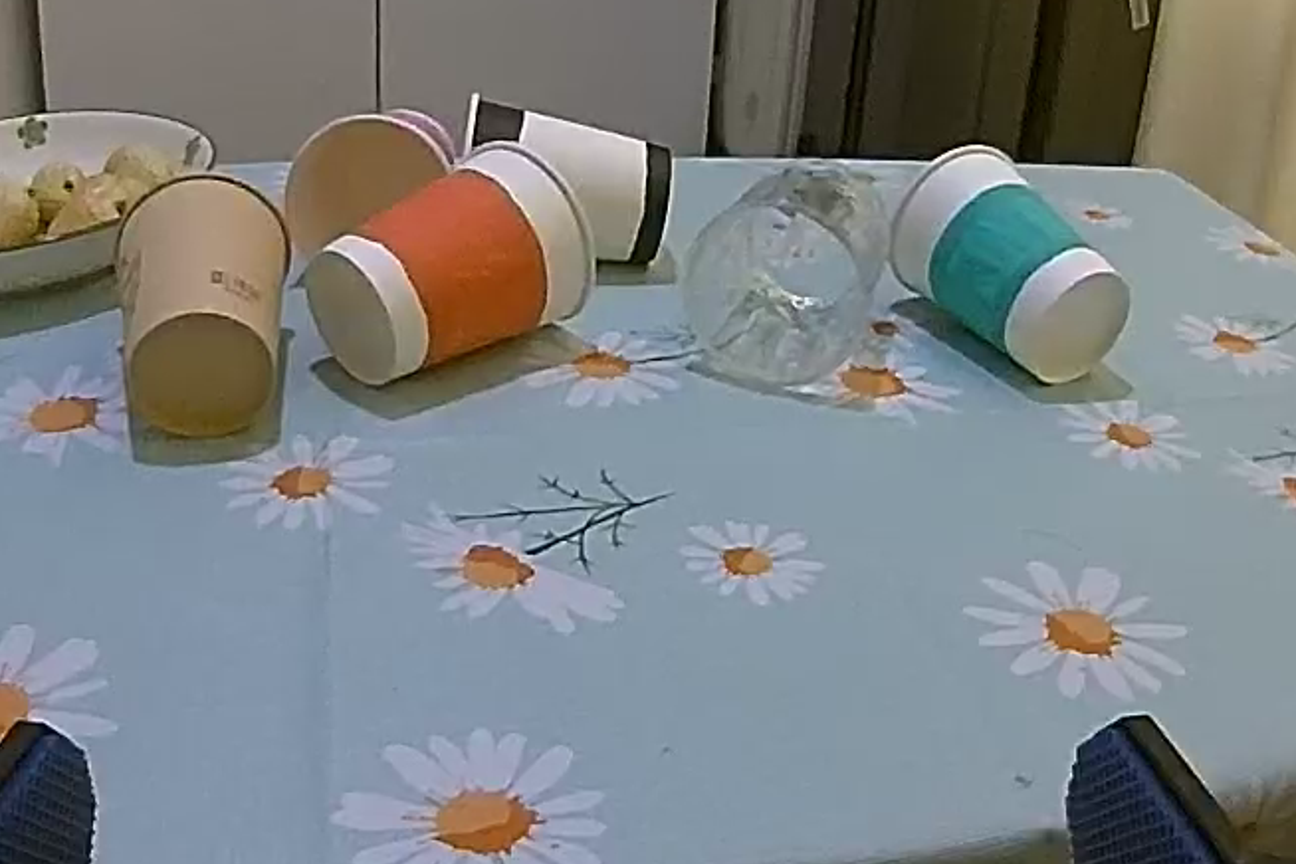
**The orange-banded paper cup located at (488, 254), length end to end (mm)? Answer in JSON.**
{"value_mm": 108}

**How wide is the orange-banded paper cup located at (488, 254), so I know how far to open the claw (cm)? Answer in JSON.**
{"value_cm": 6.2}

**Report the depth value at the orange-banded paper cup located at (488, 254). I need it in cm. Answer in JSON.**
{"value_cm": 43.9}

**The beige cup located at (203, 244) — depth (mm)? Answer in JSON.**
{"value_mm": 409}

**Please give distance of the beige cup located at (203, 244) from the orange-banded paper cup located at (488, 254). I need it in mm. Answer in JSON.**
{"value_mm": 102}

